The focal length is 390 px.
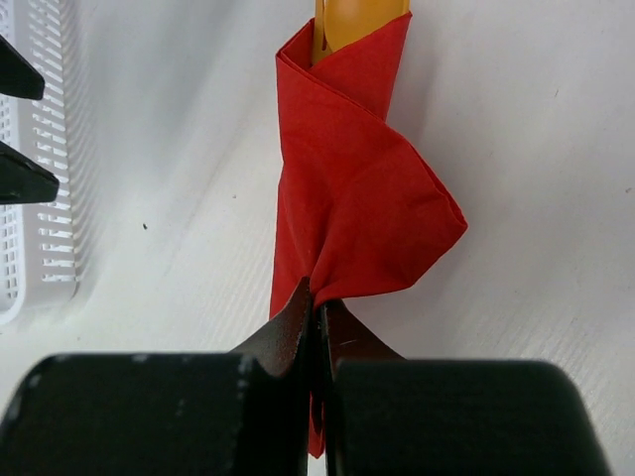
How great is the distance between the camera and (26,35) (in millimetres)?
258

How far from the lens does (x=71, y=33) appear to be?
28.9cm

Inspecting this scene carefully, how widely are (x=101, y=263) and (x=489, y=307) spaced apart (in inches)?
9.17

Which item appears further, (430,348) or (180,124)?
(180,124)

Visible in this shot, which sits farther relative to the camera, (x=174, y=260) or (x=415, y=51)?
(x=174, y=260)

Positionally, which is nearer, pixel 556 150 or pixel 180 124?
pixel 556 150

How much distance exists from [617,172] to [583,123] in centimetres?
2.5

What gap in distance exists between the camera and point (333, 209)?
0.13m

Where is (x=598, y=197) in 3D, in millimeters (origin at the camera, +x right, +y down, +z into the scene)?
(115, -18, 159)

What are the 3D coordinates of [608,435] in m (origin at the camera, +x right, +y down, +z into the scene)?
(0.111, 0.075, 0.149)

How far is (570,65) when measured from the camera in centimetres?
16.8

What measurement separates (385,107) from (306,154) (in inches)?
1.55

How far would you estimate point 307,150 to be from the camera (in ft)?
0.45

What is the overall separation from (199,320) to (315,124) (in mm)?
138

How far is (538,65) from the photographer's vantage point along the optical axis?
0.17m

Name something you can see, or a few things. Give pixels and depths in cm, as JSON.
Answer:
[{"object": "paper napkin", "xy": [357, 198], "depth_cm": 13.0}, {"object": "orange utensils", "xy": [347, 17], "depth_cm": 15.3}]

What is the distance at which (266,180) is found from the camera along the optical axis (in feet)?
0.71

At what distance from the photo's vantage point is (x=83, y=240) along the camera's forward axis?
0.852 ft
